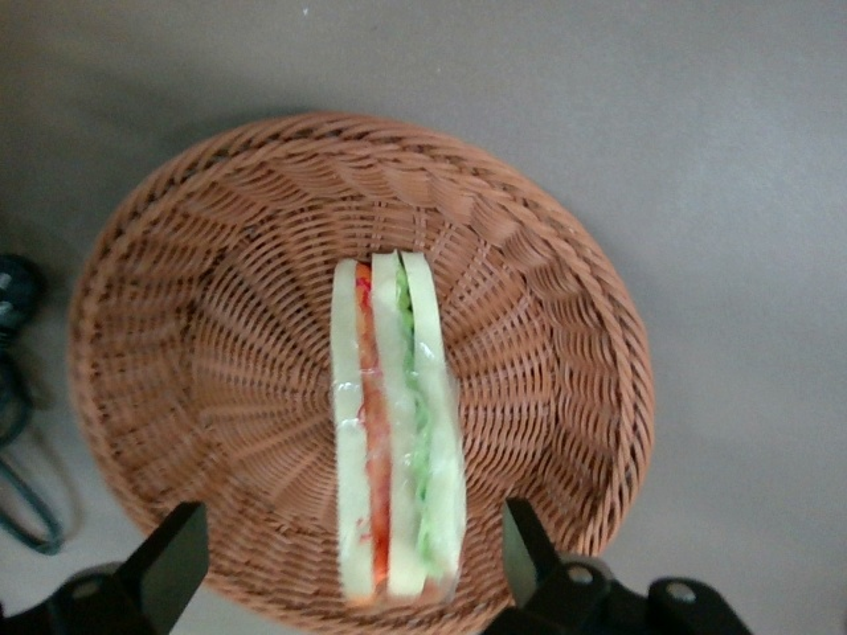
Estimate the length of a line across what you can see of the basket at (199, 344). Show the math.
Physical size: about 28.6 cm
Opposite edges: (72, 373), (651, 373)
Size in pixels = 651 - 72 = 579 px
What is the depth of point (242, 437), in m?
0.314
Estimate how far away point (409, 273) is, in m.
0.243
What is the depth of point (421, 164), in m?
0.210
